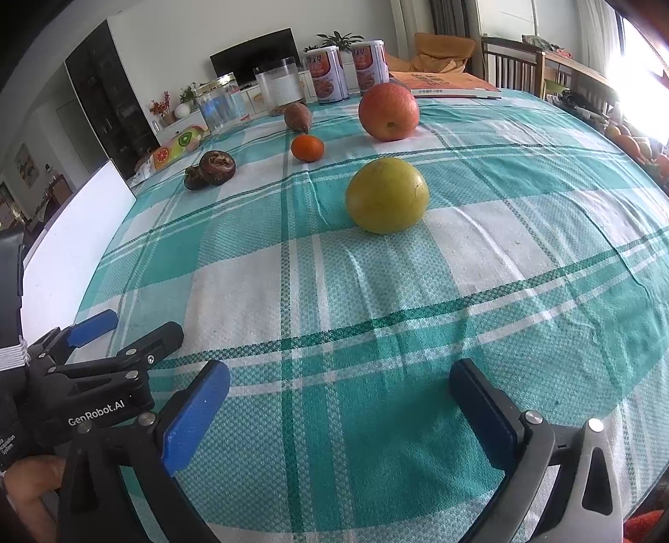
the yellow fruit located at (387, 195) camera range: 14.4 cm
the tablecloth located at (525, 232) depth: 14.8 cm
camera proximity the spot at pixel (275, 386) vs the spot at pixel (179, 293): the spot at pixel (275, 386)
